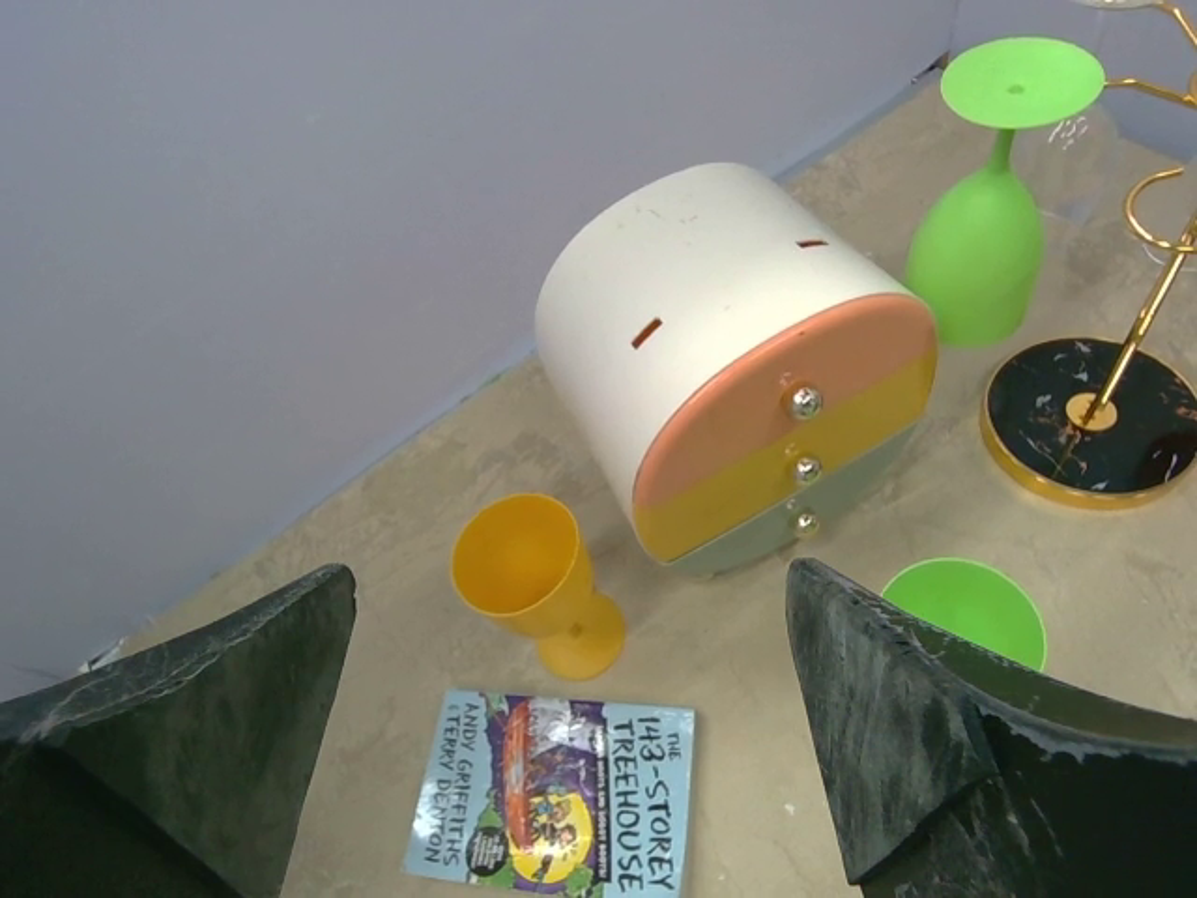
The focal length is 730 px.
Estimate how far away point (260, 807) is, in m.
0.106
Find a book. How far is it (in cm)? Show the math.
Location: (550, 796)
Opposite edges: (424, 787), (686, 807)
Size in pixels = √((686 − 424)² + (807 − 787)²) = 263 px
True size ≈ 19.4 cm
Depth = focal length × true size ÷ size in pixels = 730 × 19.4 ÷ 263 = 53.8 cm
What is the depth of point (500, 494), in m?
0.685
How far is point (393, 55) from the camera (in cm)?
52.6
